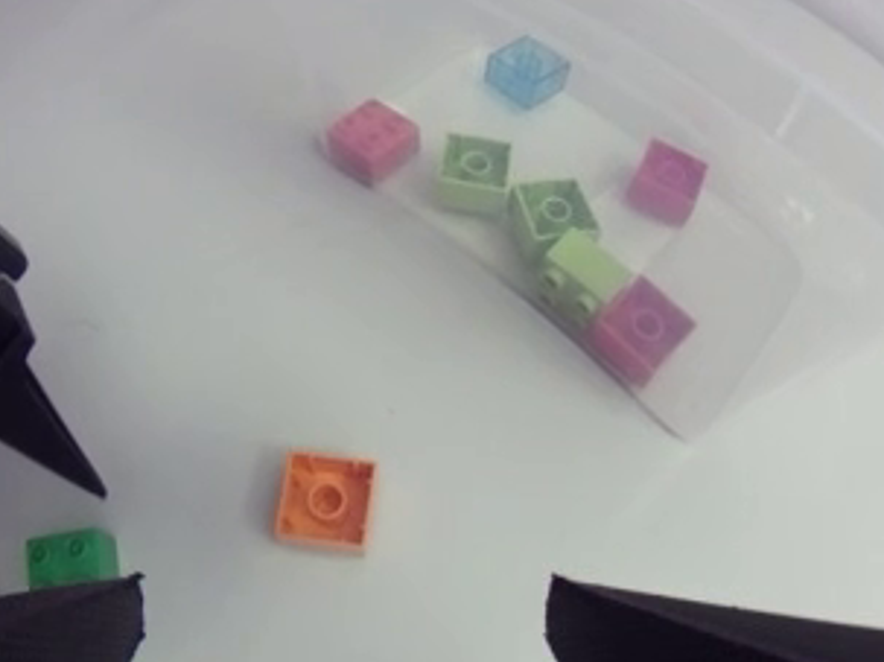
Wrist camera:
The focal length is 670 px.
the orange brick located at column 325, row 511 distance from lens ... 0.235 meters
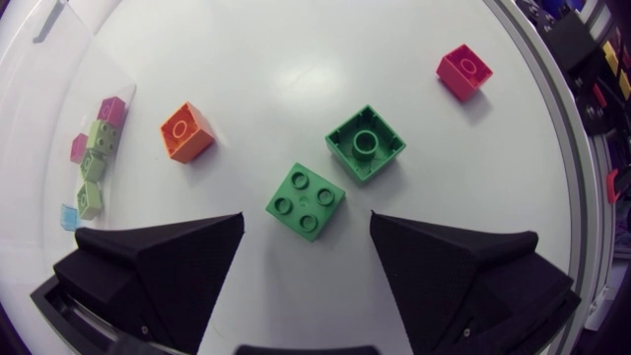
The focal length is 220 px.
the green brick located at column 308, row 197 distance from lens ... 0.115 meters
